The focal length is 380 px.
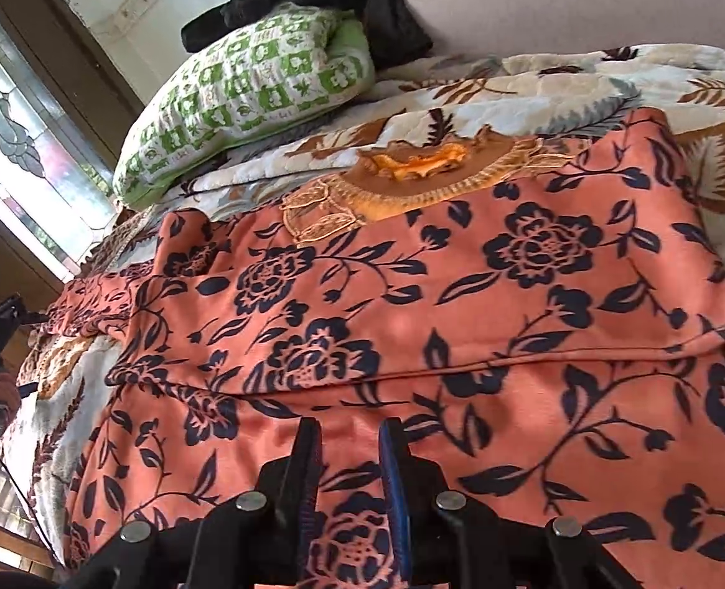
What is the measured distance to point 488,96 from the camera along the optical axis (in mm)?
406

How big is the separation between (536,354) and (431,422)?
0.059 metres

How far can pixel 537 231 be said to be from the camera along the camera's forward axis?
0.719 ft

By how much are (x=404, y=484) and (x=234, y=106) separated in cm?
55.7

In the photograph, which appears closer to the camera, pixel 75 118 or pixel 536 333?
pixel 536 333

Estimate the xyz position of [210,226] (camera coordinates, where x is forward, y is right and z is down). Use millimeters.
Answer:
(405, -171, -80)

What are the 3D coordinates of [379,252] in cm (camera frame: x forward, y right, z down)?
(26.7, 1.2, -2.9)

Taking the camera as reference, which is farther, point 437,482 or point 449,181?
point 449,181

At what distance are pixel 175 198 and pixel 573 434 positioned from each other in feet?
2.305

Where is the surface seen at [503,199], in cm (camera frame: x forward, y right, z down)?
(25.0, 9.9, -6.7)

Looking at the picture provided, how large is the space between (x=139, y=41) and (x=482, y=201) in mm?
1301

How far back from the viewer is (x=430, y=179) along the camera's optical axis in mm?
309

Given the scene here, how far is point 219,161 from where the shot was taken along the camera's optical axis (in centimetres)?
59.7

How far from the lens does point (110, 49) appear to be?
859 millimetres

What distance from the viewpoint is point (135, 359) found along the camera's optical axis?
26.9 centimetres

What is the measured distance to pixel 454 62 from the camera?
470 mm

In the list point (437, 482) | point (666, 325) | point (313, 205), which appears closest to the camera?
point (437, 482)

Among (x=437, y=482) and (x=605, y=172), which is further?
(x=605, y=172)

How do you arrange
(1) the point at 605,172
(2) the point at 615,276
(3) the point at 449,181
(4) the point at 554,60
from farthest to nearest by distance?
(4) the point at 554,60
(3) the point at 449,181
(1) the point at 605,172
(2) the point at 615,276

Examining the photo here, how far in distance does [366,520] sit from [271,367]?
11.1cm

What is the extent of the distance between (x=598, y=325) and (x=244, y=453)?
0.200 metres

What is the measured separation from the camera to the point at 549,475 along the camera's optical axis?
0.431 feet

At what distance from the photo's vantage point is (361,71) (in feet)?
1.512
